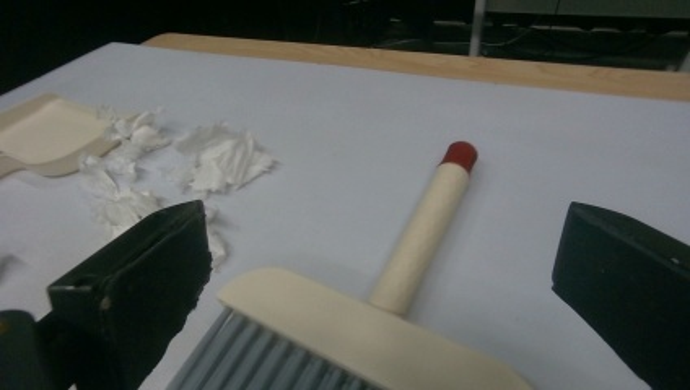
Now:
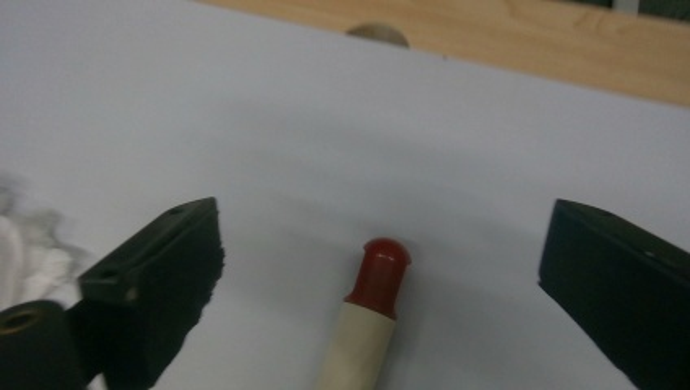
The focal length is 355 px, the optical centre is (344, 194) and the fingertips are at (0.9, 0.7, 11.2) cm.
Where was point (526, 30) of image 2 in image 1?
[553, 78]
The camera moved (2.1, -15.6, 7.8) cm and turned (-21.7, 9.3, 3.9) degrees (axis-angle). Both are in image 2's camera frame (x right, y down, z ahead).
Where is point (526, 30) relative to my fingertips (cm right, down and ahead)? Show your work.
In image 1: (553, 78)
Lens distortion: small
With the camera's turn undone = (553, 78) rotated by (21.7, -9.3, -3.9) degrees = (504, -97)
Parallax in y = -97 - 30 = -127 px
Pixels from centre = -97 - 194 = -291 px
Depth = (focal length * move down - pixels from centre * move ahead) / parallax = (355 * (-15.6) - (-291) * 7.8) / (-127) = (-5538 - (-2269.8)) / (-127) = -3268.2 / (-127) = 25.7 cm
Right of the camera ≈ 13.3 cm
Down from the camera ≈ -12.1 cm
Offset = (right, down, depth) - fingertips = (13.3, -12.1, 25.7) - (0.9, 0.7, 11.2) = (12.4, -12.8, 14.5) cm
Would the fingertips close on that exact spot? no
